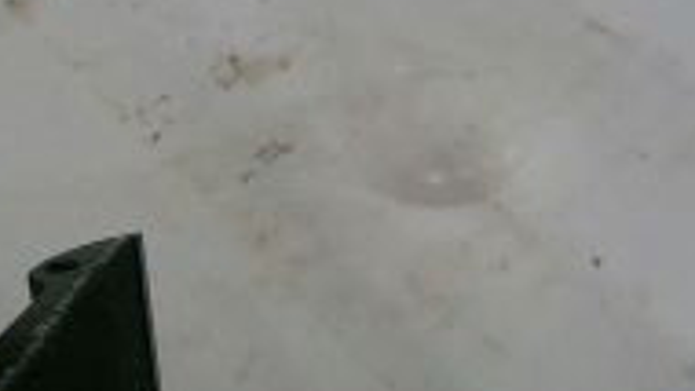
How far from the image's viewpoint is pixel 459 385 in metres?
0.163

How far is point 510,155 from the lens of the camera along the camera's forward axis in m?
0.198

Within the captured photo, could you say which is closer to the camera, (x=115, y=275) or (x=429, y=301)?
(x=115, y=275)

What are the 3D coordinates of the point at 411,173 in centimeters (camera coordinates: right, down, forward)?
(1.6, -0.5, 19.6)

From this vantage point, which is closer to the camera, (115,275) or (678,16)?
(115,275)

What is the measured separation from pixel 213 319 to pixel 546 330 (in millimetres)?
73

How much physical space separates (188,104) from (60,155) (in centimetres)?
3.5

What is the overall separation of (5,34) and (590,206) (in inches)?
6.58

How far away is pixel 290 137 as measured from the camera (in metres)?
0.205

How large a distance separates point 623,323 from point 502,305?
0.026 meters

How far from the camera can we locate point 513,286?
0.177 metres

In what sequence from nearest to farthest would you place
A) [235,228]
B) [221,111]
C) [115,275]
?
[115,275] < [235,228] < [221,111]

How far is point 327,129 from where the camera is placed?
0.676ft

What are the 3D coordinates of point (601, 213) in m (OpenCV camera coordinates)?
(0.061, 0.004, 0.188)

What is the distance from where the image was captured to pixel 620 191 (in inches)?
7.54

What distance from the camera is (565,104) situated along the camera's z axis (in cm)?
20.9

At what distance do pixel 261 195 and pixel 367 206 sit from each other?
0.085 ft

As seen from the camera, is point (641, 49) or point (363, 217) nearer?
point (363, 217)

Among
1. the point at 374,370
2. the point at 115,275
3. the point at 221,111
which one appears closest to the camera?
the point at 115,275

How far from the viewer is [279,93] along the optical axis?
214mm

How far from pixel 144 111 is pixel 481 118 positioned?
0.088 meters

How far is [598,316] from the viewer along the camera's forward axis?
0.562 ft

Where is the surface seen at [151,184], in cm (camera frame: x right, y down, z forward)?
(-4.7, -0.2, 19.7)
